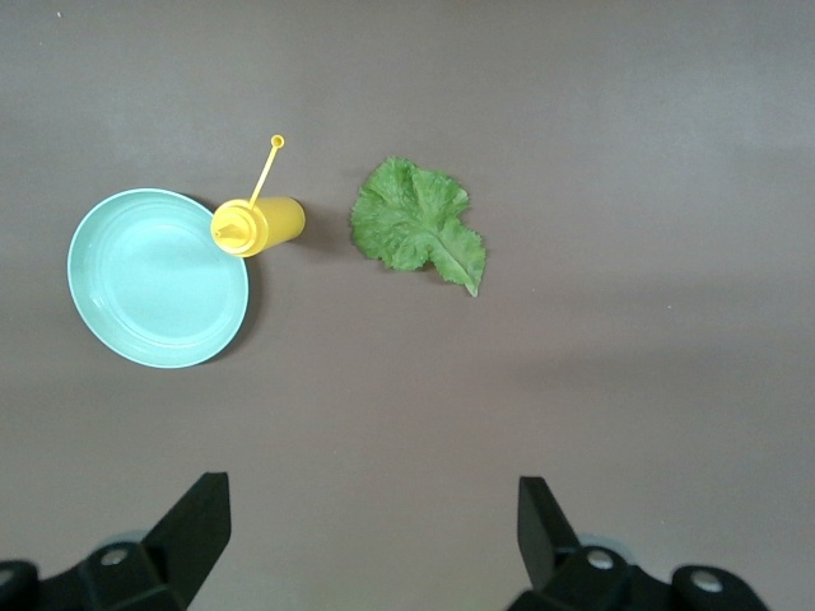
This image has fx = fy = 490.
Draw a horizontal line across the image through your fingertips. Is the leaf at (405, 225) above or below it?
The leaf at (405, 225) appears above the fingertips in the image.
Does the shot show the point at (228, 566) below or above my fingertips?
The point at (228, 566) appears below the fingertips in the shot.
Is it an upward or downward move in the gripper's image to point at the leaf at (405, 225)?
Go up.
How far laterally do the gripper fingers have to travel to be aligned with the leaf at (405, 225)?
About 0.009 m right, I think.
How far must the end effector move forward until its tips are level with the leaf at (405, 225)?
I'd say 0.384 m.
